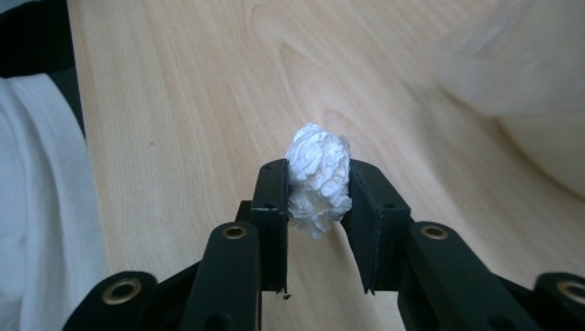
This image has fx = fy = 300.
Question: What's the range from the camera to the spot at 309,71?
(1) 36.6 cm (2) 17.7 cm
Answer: (2)

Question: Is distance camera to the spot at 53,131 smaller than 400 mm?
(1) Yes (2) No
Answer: (1)

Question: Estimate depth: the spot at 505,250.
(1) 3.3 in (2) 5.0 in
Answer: (2)

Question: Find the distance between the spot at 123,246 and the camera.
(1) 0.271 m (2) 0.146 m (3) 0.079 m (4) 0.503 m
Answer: (2)

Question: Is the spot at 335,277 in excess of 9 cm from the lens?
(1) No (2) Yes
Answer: (2)

